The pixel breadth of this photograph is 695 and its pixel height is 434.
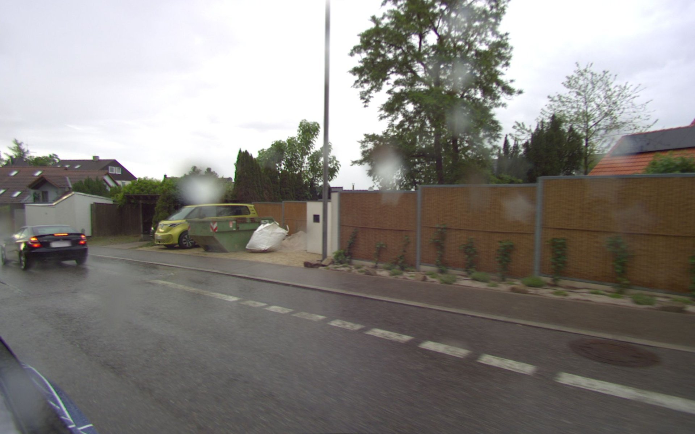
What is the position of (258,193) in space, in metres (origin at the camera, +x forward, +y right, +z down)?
(23.63, -5.43, -1.42)

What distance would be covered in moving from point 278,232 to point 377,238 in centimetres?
525

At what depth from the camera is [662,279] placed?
219 inches

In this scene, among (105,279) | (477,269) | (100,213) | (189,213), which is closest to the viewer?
(477,269)

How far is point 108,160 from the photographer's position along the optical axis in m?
69.3

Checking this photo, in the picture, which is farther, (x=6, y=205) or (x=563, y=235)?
(x=6, y=205)

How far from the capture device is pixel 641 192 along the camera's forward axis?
572 centimetres

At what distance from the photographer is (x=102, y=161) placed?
69.5 metres

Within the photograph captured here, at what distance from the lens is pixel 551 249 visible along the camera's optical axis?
657 cm

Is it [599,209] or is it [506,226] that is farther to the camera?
[506,226]

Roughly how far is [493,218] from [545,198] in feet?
3.26

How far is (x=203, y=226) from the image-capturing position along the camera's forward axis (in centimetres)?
1312

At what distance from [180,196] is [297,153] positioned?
11.7 meters

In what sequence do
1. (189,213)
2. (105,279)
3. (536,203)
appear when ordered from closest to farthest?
(536,203)
(105,279)
(189,213)

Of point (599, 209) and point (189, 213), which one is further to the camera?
point (189, 213)

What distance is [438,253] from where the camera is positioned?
26.4 ft

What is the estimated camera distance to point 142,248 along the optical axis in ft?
49.6

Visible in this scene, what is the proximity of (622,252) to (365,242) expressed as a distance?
5286 millimetres

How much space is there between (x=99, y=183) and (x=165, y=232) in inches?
1224

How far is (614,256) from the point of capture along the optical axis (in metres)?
5.95

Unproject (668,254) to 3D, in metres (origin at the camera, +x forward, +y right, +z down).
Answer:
(5.55, 5.01, 0.58)

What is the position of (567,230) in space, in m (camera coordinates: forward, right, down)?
(6.43, 4.02, 0.25)

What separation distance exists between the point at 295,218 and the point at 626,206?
1414cm
